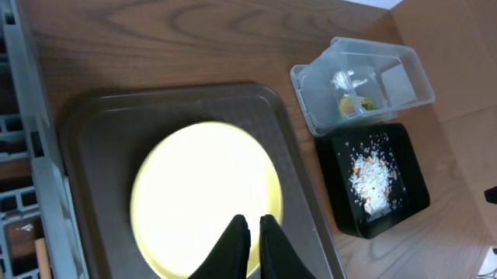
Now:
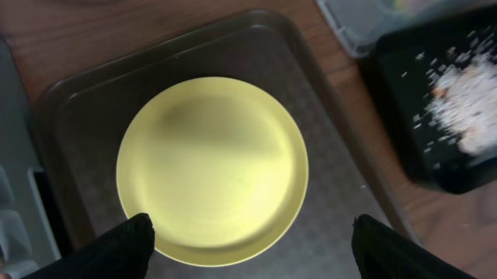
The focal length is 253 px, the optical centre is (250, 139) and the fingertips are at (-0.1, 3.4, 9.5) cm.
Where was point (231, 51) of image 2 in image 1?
[239, 109]
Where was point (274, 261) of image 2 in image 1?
out of view
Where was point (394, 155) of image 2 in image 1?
[332, 208]
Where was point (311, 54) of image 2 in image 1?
[292, 126]
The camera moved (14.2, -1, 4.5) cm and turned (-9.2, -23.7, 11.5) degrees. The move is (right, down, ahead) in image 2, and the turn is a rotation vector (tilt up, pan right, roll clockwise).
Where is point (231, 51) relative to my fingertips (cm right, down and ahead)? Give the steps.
In image 1: (239, 109)
Lens distortion: small
With the camera's turn undone = (239, 109) rotated by (9.2, 23.7, -11.5) degrees = (338, 55)
Parallax in x = 338 - 231 = 107 px
Pixels from centre = 338 - 250 = 88 px
Depth = (focal length * move right - pixels from centre * move ahead) / parallax = (253 * 14.2 - 88 * 4.5) / 107 = (3592.6 - 396) / 107 = 3196.6 / 107 = 29.9 cm
Right of the camera = (x - centre x) * depth / focal length = (231 - 250) * 29.9 / 253 = -2.2 cm
Down from the camera = (y - centre y) * depth / focal length = (51 - 139) * 29.9 / 253 = -10.4 cm
Offset = (right, down, depth) - fingertips = (-2.2, -10.4, 29.9) - (-0.1, 3.4, 9.5) = (-2.1, -13.8, 20.4) cm
Between the fingers? no
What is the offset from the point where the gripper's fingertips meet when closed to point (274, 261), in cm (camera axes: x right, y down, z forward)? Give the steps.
In image 1: out of view, so can't triangulate
Depth ≈ 25.8 cm
Right of the camera = (x - centre x) * depth / focal length = (274 - 250) * 25.8 / 253 = 2.4 cm
Down from the camera = (y - centre y) * depth / focal length = (261 - 139) * 25.8 / 253 = 12.4 cm
Offset = (right, down, depth) - fingertips = (2.4, 12.4, 25.8) - (-0.1, 3.4, 9.5) = (2.5, 9.0, 16.3) cm
Between the fingers? no
